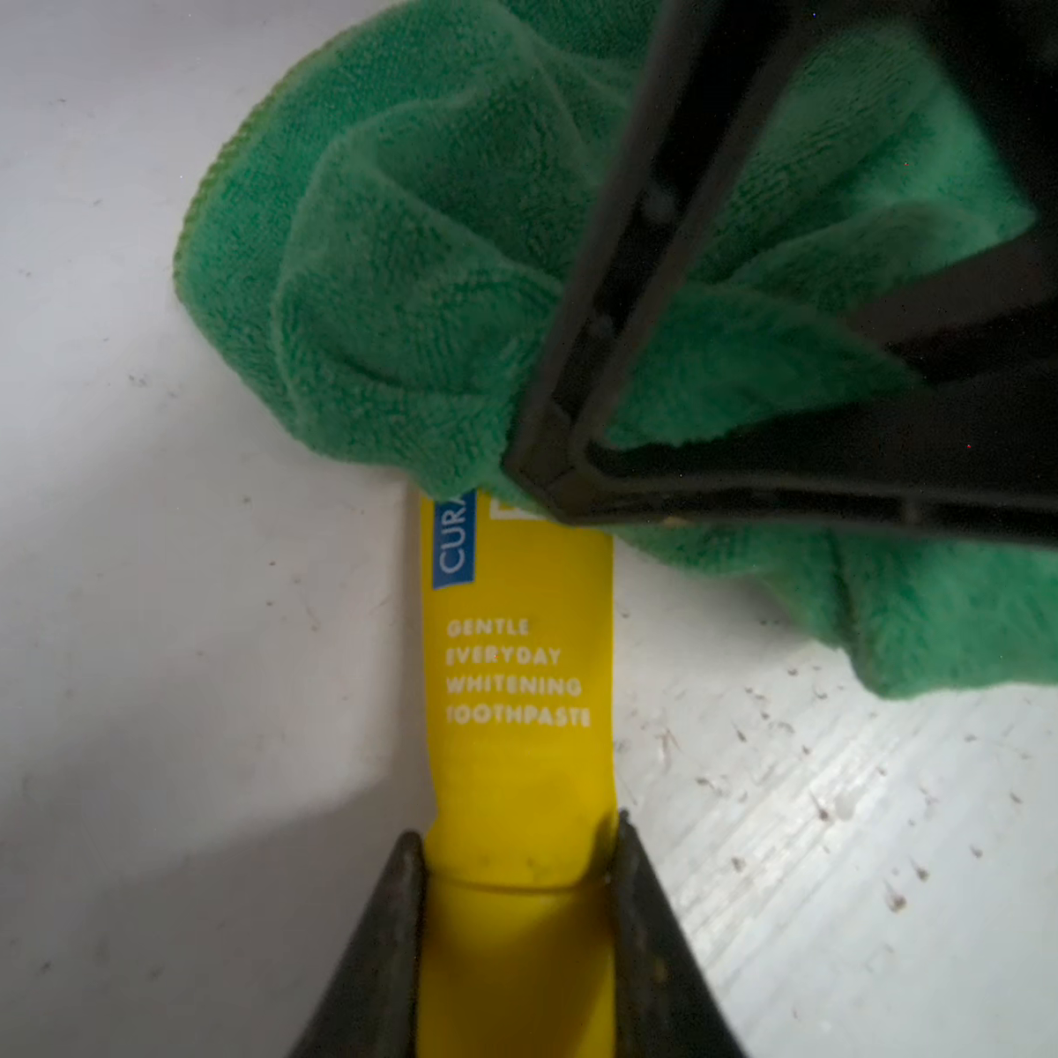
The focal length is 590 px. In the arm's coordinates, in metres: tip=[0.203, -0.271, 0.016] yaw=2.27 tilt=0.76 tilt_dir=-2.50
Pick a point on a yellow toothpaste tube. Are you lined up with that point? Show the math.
Yellow toothpaste tube: at (520, 676)
Going straight down, the gripper lands at: (502, 855)
Gap right in the image ≈ 0.002 m
Gap up in the image ≈ 0.026 m
Image right, in the arm's axes = (cos(yaw), sin(yaw)) = (cos(2.27), sin(2.27)) = (-0.644, 0.765)
Image up, in the arm's axes = (-sin(yaw), cos(yaw)) = (-0.765, -0.644)
Move = gap right × image right + gap up × image up = 0.002 × (-0.644, 0.765) + 0.026 × (-0.765, -0.644) = (-0.021, -0.015) m
Target = tip + move = (0.203, -0.271) + (-0.021, -0.015) = (0.182, -0.286) m
Length of the move = √((-0.021)² + (-0.015)²) = 0.026 m
Lined up (within 0.02 m)? 0.026 ≥ 0.02, so no
